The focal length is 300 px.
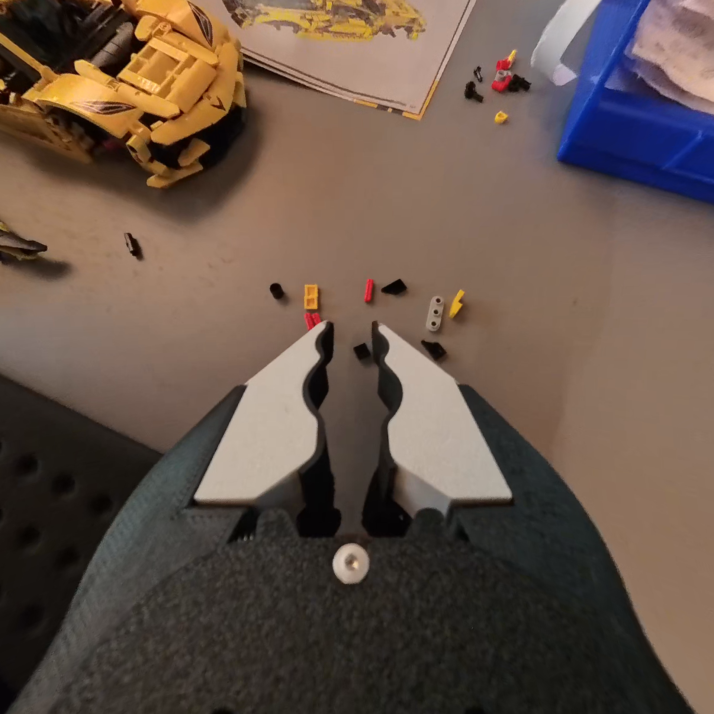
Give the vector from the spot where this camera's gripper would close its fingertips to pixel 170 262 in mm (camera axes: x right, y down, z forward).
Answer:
(-124, -48, 48)

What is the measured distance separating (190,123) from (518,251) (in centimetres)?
23.1

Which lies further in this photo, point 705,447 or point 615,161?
point 615,161

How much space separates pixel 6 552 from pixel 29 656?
1.71 inches

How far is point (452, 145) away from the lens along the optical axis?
22.9 centimetres

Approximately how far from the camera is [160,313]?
18.9 centimetres

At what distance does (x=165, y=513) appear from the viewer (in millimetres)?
61

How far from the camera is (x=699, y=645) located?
141 millimetres

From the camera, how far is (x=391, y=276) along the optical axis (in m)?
0.198

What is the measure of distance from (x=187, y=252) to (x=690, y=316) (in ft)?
1.076

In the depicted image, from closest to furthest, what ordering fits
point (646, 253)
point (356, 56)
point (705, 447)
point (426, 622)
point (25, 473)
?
1. point (426, 622)
2. point (25, 473)
3. point (705, 447)
4. point (646, 253)
5. point (356, 56)

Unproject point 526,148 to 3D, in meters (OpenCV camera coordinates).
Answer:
(0.129, -0.159, 0.228)

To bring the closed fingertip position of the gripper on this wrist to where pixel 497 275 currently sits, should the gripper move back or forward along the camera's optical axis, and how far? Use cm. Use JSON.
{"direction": "forward", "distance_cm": 4.6}

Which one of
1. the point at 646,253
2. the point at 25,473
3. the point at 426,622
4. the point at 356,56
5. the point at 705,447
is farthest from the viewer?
the point at 356,56

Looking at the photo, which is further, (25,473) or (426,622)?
(25,473)

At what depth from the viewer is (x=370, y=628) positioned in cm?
4.3

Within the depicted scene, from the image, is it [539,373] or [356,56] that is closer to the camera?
[539,373]

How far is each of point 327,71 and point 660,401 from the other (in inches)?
13.36

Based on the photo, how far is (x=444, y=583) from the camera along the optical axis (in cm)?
4.7

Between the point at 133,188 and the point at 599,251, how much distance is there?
0.330 metres

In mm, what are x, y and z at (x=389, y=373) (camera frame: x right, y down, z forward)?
(11, 5, 101)

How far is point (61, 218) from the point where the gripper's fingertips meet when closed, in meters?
0.228

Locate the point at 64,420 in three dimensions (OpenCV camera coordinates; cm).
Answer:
(-15.6, 3.4, 16.0)

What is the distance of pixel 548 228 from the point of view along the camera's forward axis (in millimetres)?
208

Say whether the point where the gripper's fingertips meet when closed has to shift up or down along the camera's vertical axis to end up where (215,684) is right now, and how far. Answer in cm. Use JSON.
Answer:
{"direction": "down", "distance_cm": 5.7}

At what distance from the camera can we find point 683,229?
20.7 centimetres

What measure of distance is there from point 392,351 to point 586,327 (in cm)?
15.2
